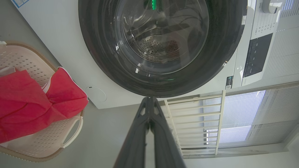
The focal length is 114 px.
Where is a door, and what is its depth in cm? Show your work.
Position in the image: (105, 61)
Edges: (88, 48), (235, 48)
Span in the image = 235 - 88 = 147 px
Physical span ~ 45.3 cm
Depth = focal length * physical span / span in the image = 114 * 45.3 / 147 = 35.1 cm
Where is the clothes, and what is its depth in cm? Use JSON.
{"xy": [28, 98], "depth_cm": 24.2}
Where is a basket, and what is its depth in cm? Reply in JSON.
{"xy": [46, 132], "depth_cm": 32.3}
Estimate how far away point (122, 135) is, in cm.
82.4
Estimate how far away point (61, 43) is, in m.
0.408
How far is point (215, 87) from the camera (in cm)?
45.5
